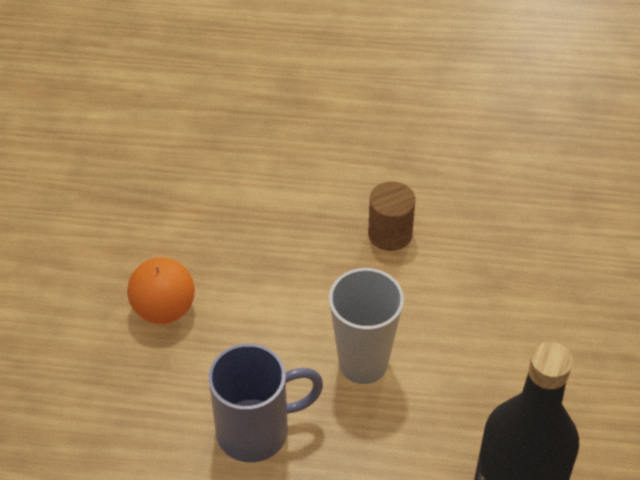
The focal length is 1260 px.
The vector from point x=612, y=194 to the mug located at x=251, y=386 has a length of 0.47 m.
The camera sees the cup located at x=365, y=308 at a depth of 1.24 m.
The direct distance between the cylinder located at x=391, y=216 and the cup located at x=365, y=308 works out to 0.12 m.
The mug located at x=251, y=386 appears at a camera distance of 1.22 m.
Between point x=237, y=414 and point x=612, y=194, the one that lies farther from the camera is point x=612, y=194.
